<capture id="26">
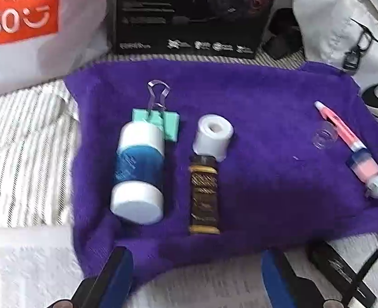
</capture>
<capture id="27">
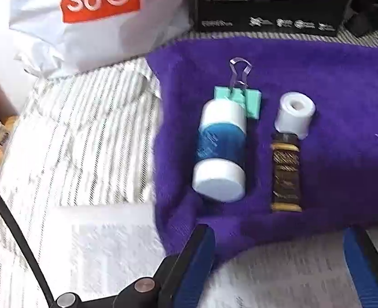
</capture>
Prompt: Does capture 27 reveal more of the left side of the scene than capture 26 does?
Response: yes

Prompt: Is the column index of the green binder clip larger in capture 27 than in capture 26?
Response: yes

